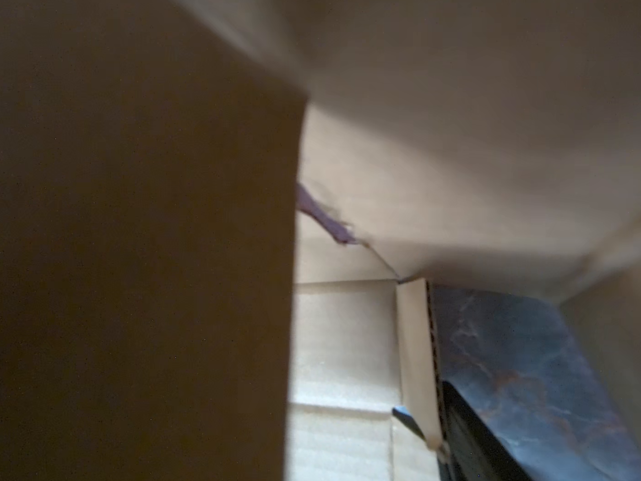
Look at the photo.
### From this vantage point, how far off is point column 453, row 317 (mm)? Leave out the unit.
123

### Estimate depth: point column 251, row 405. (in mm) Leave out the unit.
59

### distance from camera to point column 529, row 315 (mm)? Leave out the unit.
112

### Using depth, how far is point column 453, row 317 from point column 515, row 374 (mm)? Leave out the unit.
27

